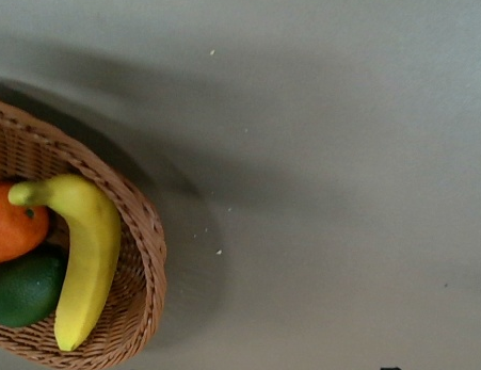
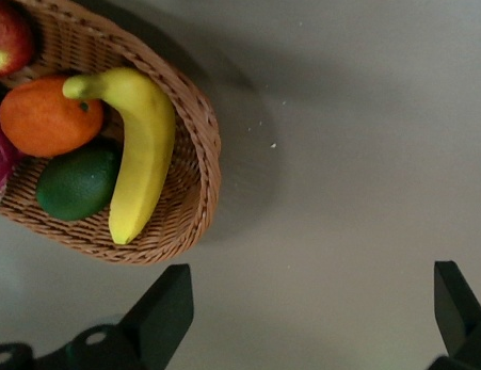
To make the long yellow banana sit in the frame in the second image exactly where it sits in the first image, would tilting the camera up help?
yes
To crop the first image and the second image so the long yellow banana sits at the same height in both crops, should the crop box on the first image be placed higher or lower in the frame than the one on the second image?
lower
